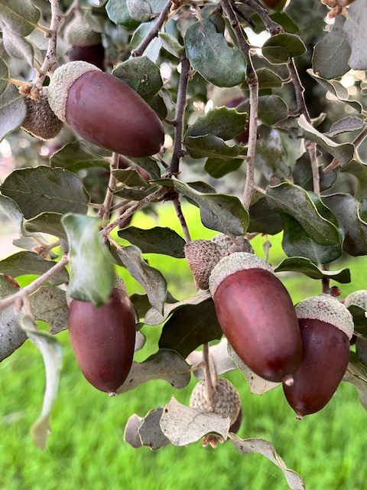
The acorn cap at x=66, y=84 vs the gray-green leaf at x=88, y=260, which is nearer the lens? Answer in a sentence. The gray-green leaf is nearer.
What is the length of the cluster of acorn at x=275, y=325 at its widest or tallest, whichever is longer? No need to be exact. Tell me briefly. 5cm, roughly.
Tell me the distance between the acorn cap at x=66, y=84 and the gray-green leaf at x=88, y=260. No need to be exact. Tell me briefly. Somewhere around 7cm.
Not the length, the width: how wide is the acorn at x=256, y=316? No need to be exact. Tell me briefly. roughly 2cm
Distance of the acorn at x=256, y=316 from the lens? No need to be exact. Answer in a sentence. The acorn at x=256, y=316 sits about 20cm away.
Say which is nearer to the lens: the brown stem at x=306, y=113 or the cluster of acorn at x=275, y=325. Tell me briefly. The cluster of acorn, by the look of it.
